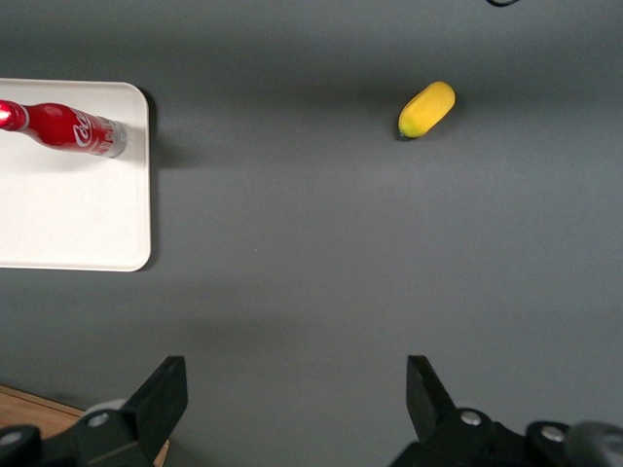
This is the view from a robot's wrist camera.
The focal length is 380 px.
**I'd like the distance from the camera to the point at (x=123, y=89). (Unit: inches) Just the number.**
20.6

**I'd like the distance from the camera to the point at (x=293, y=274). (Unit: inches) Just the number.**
21.8

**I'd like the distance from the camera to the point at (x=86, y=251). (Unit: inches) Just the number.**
21.6

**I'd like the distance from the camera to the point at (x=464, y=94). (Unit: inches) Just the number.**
20.7

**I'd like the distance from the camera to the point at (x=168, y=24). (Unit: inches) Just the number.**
20.3

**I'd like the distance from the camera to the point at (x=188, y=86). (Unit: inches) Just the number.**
20.6

